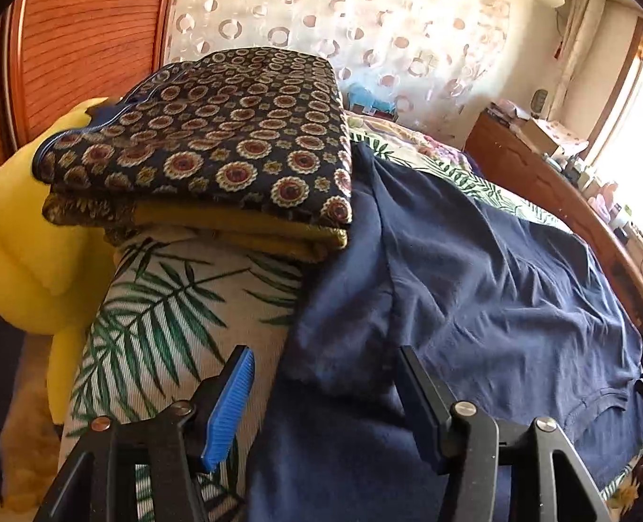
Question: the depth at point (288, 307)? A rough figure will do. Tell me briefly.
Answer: About 6 inches from the camera.

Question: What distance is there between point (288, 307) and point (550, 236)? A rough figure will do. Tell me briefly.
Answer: Just about 14 inches.

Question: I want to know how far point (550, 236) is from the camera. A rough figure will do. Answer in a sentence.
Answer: I'd estimate 12 inches.

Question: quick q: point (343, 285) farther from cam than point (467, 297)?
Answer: Nope

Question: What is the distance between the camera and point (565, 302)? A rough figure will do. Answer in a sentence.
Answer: Point (565, 302) sits about 9 inches away.

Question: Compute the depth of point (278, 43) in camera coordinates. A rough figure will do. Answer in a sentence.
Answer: The camera is 56 inches from point (278, 43).

